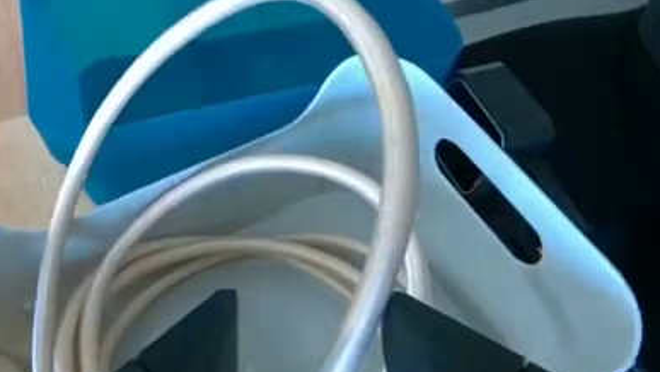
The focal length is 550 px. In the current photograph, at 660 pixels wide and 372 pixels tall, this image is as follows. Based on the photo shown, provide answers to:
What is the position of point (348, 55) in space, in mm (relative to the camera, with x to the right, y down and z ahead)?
(10, -77, 340)

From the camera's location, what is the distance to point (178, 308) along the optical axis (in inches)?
8.10

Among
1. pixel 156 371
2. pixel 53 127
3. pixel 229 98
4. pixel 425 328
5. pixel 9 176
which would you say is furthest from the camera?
pixel 229 98

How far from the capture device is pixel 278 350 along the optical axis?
0.21 meters

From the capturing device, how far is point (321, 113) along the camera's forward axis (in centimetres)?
21.0

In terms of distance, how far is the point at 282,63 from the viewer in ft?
1.09

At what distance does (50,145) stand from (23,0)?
0.10 meters

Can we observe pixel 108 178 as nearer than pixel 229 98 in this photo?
Yes

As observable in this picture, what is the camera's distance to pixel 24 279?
0.17 metres

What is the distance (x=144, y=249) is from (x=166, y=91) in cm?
14.5

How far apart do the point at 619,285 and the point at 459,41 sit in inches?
5.32

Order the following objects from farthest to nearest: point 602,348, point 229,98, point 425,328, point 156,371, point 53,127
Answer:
point 229,98
point 53,127
point 602,348
point 425,328
point 156,371

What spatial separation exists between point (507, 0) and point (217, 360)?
1.55 metres

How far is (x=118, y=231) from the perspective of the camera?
18.4 cm

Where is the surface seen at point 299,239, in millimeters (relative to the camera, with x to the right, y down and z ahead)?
(-12, 21, 213)

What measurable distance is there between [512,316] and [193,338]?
147 mm

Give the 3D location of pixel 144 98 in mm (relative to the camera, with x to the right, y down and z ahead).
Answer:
(-105, -50, 306)

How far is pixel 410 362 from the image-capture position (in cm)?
8.8

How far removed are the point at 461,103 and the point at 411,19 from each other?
5.5cm

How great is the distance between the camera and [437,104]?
209 millimetres

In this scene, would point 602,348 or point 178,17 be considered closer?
point 602,348

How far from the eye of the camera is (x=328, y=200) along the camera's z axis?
0.22 m

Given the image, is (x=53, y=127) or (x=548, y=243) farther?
(x=53, y=127)
